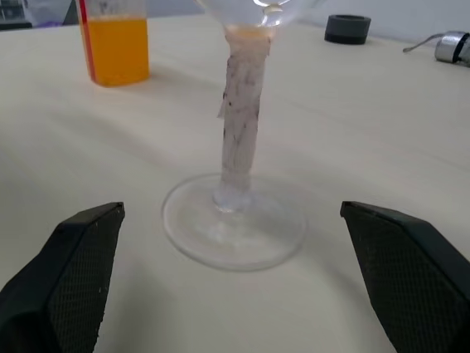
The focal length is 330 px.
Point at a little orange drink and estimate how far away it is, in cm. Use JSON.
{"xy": [111, 7], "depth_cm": 29.0}
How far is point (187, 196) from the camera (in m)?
0.17
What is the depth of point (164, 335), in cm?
10.2
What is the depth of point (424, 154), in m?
0.21
